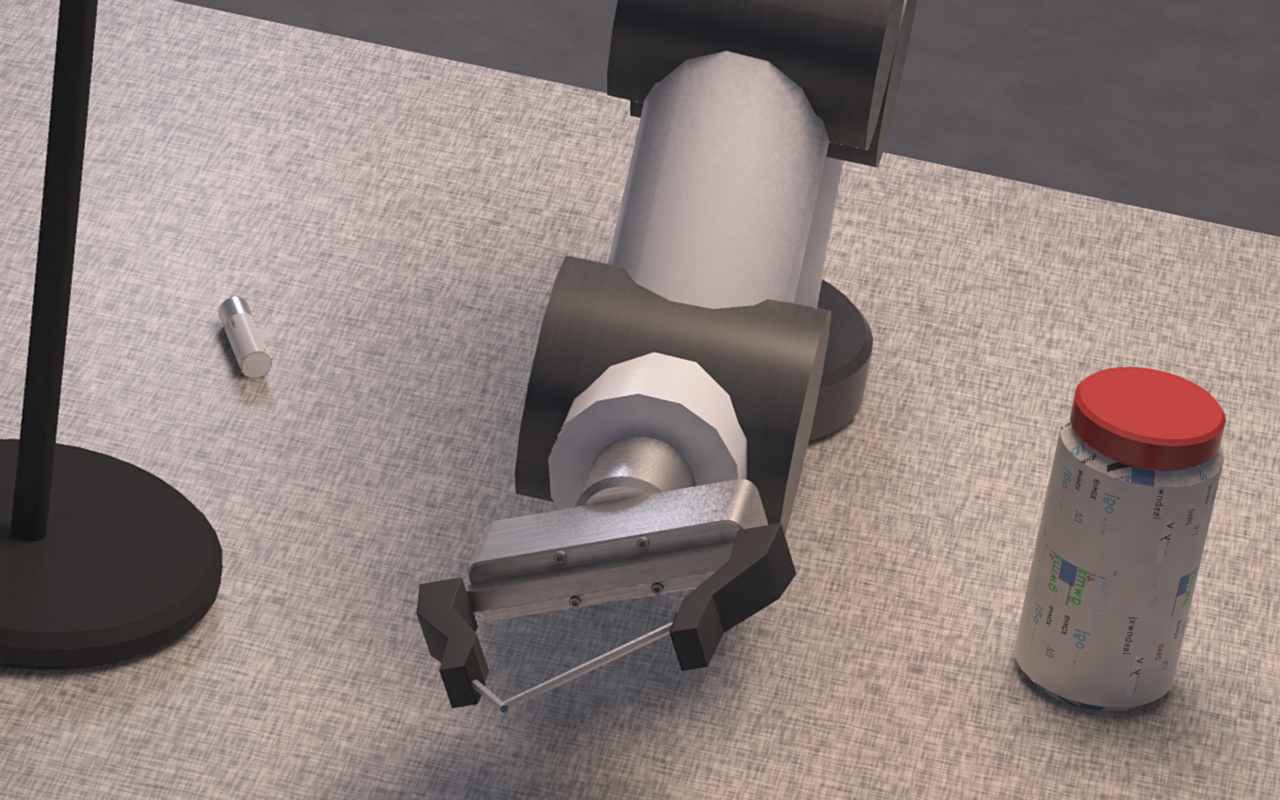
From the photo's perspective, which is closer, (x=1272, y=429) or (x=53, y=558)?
(x=53, y=558)

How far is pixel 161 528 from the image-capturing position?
7.283 ft

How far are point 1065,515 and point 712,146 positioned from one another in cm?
21.1

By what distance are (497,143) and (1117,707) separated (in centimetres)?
53.6

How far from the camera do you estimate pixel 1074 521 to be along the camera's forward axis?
7.206ft

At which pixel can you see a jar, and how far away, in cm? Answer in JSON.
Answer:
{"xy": [1121, 539], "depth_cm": 218.9}

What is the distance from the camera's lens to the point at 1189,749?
2.219 meters

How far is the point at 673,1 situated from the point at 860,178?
0.461m

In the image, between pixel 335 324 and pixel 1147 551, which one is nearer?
pixel 1147 551

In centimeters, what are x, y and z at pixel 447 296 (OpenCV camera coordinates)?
(-8.9, -4.8, 247.1)

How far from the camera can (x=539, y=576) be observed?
6.816 feet

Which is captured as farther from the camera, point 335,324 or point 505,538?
point 335,324

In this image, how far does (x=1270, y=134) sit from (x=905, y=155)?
0.381m

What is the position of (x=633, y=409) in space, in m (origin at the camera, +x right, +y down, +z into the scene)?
(-0.003, 0.004, 2.127)

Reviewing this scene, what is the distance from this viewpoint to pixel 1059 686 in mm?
2229

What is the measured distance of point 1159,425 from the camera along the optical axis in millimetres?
2180

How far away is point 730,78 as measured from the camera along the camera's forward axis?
2192mm

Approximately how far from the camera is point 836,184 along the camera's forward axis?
2.373 m
